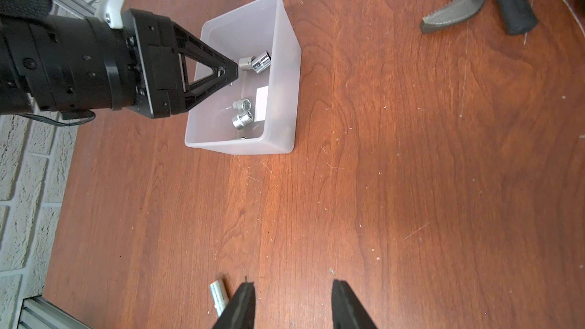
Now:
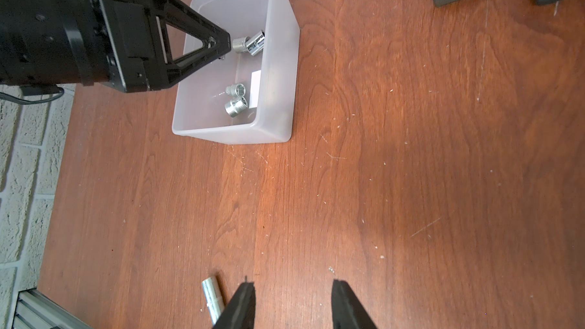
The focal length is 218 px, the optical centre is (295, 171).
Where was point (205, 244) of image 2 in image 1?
[212, 249]
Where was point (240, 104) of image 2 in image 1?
[246, 118]
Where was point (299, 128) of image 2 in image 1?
[301, 140]
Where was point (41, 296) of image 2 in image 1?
[46, 303]
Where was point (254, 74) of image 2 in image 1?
[259, 90]
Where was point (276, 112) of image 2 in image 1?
[281, 126]
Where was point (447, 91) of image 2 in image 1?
[434, 108]
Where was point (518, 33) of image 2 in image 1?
[494, 59]
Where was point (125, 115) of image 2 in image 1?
[134, 126]
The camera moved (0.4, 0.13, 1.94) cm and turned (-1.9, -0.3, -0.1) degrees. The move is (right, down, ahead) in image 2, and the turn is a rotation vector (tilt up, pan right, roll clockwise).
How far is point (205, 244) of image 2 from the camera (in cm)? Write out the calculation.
In image 1: (212, 249)
Lens distortion: small
Without the rotation = (212, 249) rotated by (1.9, 0.3, 0.1) degrees = (214, 241)
Shift in x = 214 − 205 = 9 px, too small to triangulate
Depth by eye ≈ 27.7 cm
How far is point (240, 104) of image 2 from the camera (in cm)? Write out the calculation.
In image 1: (246, 118)
Lens distortion: small
Without the rotation = (246, 118) rotated by (1.9, 0.3, 0.1) degrees = (247, 110)
Shift in x = 247 − 240 = 7 px, too small to triangulate
Depth by eye ≈ 26.7 cm
